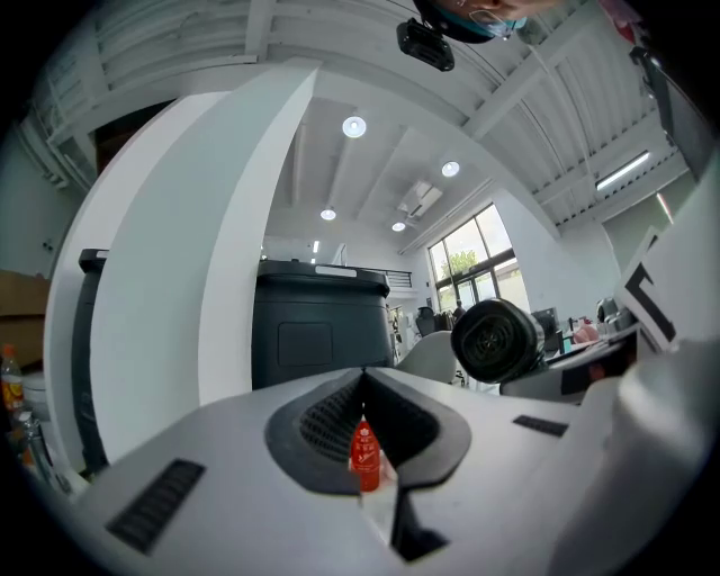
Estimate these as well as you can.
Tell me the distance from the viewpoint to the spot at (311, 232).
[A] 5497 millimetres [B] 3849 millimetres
A
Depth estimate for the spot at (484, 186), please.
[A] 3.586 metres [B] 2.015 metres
A
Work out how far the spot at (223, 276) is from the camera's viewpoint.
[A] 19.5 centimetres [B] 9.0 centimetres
A
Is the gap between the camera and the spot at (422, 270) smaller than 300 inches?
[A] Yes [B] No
A
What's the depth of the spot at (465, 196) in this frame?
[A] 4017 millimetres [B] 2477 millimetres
A
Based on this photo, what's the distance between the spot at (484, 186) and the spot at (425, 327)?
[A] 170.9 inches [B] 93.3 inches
A
